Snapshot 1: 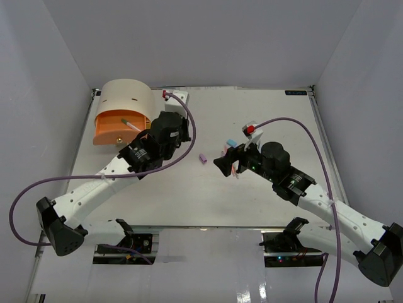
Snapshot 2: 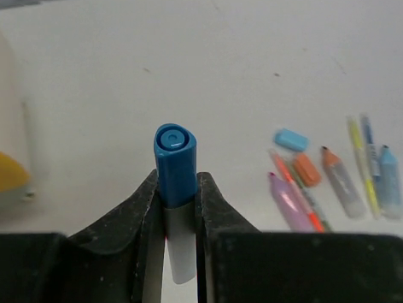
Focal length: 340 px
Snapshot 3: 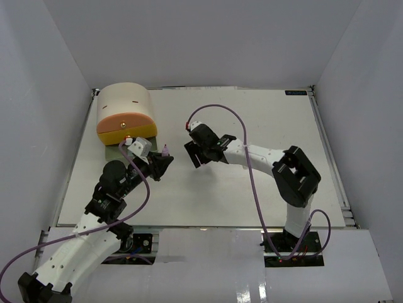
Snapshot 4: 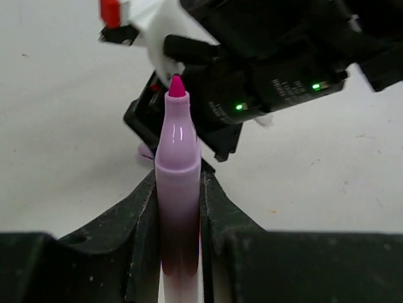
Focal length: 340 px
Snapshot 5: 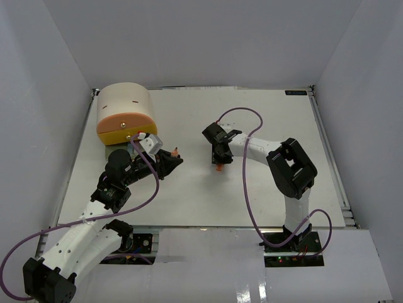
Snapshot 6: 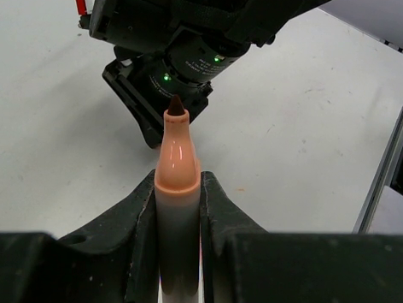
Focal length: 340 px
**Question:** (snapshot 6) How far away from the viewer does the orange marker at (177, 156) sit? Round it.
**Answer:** Around 10 cm.

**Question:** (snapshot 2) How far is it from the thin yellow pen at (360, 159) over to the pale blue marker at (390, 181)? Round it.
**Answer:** Roughly 5 cm.

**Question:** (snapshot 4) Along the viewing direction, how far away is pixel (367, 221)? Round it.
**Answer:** The camera is 45 cm from pixel (367, 221).

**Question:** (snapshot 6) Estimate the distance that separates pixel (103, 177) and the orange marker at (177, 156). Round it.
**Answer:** I'd say 32 cm.

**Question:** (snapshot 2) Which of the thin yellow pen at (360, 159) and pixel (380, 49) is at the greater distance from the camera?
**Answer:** My answer is pixel (380, 49).

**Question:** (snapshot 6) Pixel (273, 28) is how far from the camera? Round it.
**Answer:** 23 cm or so.

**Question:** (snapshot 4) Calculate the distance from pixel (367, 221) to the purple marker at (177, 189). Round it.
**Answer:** That's roughly 42 cm.

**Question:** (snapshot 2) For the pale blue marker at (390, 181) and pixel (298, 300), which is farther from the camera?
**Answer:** It's the pale blue marker at (390, 181).

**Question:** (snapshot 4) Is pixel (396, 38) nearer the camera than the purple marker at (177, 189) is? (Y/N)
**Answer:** N

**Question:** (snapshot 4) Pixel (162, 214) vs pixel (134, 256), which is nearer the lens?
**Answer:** That would be pixel (134, 256).

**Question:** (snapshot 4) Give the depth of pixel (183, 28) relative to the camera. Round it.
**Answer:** About 27 cm.

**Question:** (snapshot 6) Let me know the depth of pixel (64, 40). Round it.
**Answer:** Approximately 50 cm.

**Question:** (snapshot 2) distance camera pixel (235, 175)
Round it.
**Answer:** 47 cm.

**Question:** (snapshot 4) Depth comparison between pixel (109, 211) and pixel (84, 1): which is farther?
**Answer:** My answer is pixel (84, 1).

